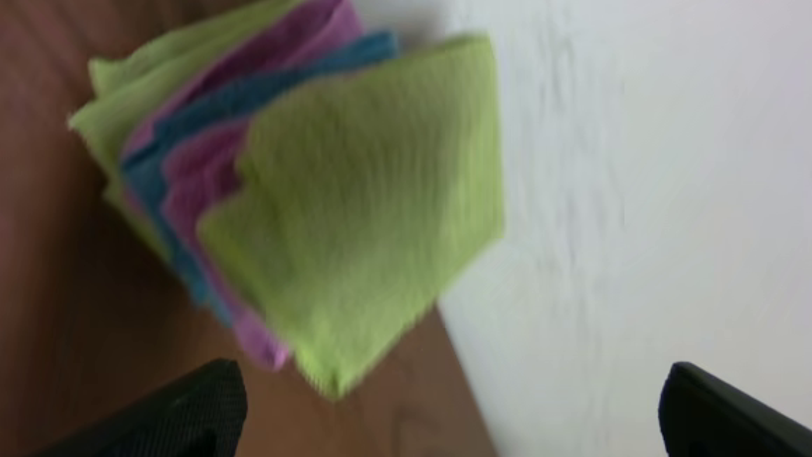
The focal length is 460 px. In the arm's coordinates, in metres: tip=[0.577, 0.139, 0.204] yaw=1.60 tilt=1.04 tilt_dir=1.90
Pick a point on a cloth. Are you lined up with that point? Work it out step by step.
Cloth: at (356, 220)
Spot straight below the gripper: (49, 243)
Error right in the image ≈ 0.054 m
Error up in the image ≈ 0.017 m
Image right, in the arm's axes = (cos(yaw), sin(yaw)) = (cos(1.60), sin(1.60)) = (-0.029, 1.000)
Image up, in the arm's axes = (-sin(yaw), cos(yaw)) = (-1.000, -0.029)
Move = error right × image right + error up × image up = 0.054 × (-0.029, 1.000) + 0.017 × (-1.000, -0.029) = (-0.019, 0.054) m
Goal = tip + move = (0.577, 0.139) + (-0.019, 0.054) = (0.558, 0.193) m
Length of the move = √((-0.019)² + 0.054²) = 0.057 m
Lined up (within 0.02 m)? 0.057 ≥ 0.02, so no
